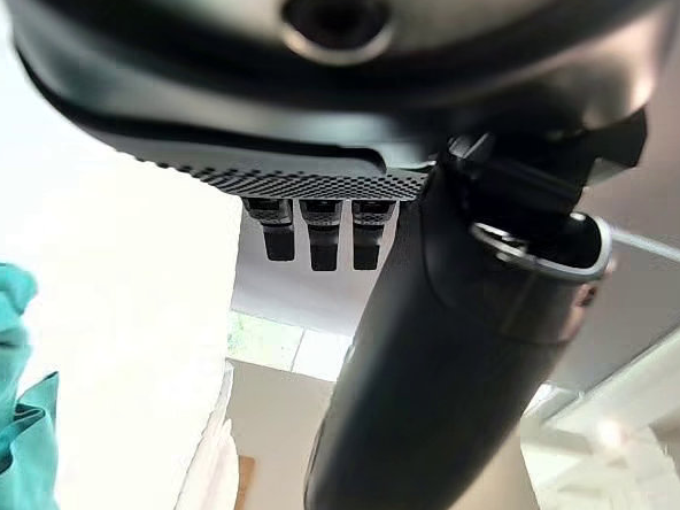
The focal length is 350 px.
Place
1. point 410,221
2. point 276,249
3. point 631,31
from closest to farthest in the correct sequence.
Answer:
point 631,31 < point 410,221 < point 276,249

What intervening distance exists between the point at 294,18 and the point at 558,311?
66mm

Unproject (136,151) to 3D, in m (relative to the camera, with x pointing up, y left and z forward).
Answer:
(0.020, 0.040, 0.071)

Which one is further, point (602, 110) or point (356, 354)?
point (356, 354)

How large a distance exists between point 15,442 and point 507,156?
0.36m

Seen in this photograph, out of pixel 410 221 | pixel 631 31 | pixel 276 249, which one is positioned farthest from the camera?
pixel 276 249

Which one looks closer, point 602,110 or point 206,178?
point 602,110

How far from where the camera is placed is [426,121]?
61 millimetres

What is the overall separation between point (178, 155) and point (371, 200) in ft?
0.21

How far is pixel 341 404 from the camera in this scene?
0.09m

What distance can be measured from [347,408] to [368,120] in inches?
2.60

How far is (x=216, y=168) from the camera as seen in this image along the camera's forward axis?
79 millimetres

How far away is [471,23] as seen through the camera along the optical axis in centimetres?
5.3

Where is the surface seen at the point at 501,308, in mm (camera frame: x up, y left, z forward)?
(-10, -30, 63)

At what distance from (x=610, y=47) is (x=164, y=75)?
6.9 cm

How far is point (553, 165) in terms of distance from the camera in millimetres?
60

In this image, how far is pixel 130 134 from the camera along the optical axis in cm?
6.6

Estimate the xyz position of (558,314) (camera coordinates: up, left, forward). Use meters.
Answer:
(-0.011, -0.040, 0.062)

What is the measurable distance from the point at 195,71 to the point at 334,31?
0.02 meters

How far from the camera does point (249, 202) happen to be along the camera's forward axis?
5.44 inches

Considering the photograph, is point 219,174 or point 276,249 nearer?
point 219,174

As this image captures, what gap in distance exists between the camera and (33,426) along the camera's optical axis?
26.9 centimetres

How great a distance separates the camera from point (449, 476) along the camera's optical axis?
7.1 centimetres
